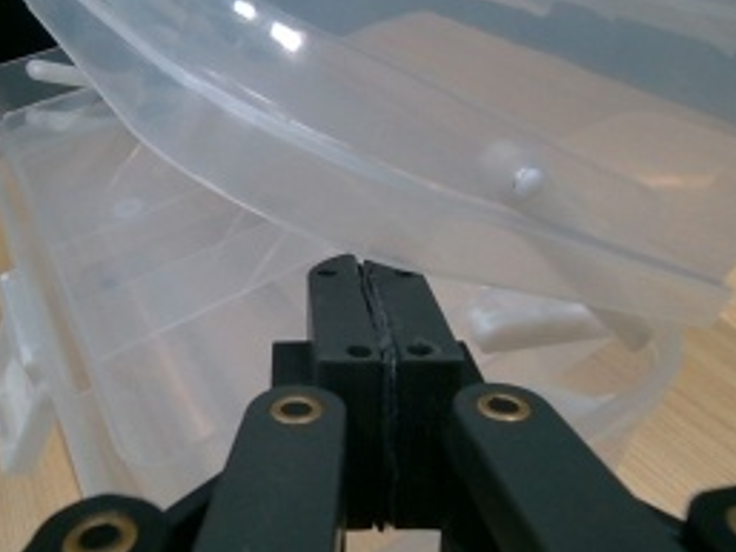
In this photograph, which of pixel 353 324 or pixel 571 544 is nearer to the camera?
pixel 571 544

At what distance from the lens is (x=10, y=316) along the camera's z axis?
237 millimetres

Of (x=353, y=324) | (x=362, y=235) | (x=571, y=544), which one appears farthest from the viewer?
(x=362, y=235)

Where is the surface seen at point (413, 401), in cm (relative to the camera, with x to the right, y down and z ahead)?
(0.6, 1.6, 8.0)

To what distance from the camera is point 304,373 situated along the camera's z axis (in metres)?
0.088

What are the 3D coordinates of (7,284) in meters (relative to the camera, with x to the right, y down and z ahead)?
(-0.151, 0.004, 0.246)

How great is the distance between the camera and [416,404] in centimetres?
8.0

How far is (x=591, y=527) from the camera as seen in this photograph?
56mm

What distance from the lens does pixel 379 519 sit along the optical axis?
3.28 inches

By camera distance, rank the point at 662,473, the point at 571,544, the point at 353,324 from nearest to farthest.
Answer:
the point at 571,544 → the point at 353,324 → the point at 662,473

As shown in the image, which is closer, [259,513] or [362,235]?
[259,513]

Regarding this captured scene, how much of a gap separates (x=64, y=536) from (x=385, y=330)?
0.049 metres

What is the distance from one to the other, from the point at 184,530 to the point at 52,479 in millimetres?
274

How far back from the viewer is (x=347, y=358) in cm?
7.9

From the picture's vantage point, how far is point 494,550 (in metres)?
0.069

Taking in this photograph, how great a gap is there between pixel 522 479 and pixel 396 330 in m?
0.029

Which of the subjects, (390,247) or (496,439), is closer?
(496,439)

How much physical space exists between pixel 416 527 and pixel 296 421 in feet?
0.085

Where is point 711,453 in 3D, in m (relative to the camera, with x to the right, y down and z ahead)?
(0.151, 0.078, 0.291)

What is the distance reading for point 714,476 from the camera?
282mm

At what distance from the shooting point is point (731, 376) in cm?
32.3
